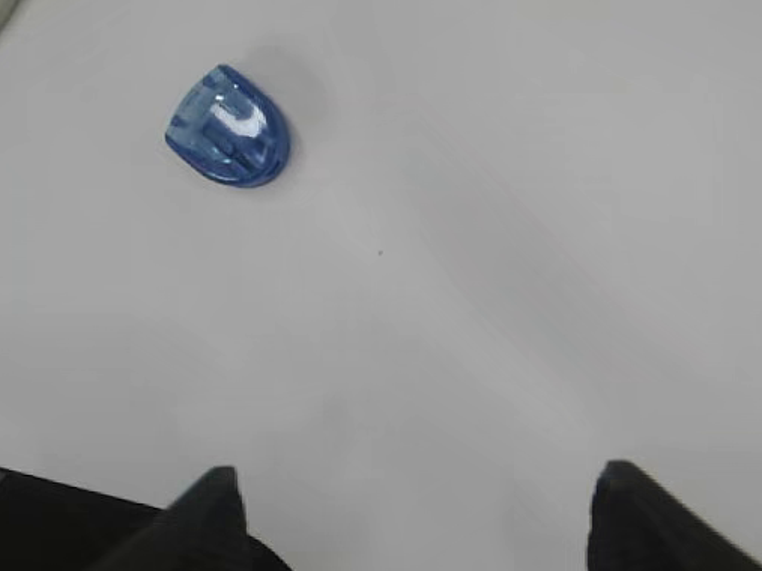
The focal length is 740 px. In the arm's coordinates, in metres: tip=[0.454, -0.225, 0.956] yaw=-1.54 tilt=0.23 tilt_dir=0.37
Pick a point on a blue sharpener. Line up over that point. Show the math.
Blue sharpener: at (230, 125)
Where the gripper would land: (438, 305)
Error right in the image ≈ -0.074 m
Error up in the image ≈ 0.065 m
Image right, in the arm's axes = (cos(yaw), sin(yaw)) = (cos(-1.54), sin(-1.54)) = (0.031, -1.000)
Image up, in the arm's axes = (-sin(yaw), cos(yaw)) = (1.000, 0.031)
Move = error right · image right + error up · image up = -0.074 · (0.031, -1.000) + 0.065 · (1.000, 0.031) = (0.063, 0.076) m
New position = tip + move = (0.454, -0.225) + (0.063, 0.076) = (0.517, -0.149) m
Distance to move = √(0.063² + 0.076²) = 0.099 m
Lined up before the move (within 0.02 m)? 0.099 ≥ 0.02, so no
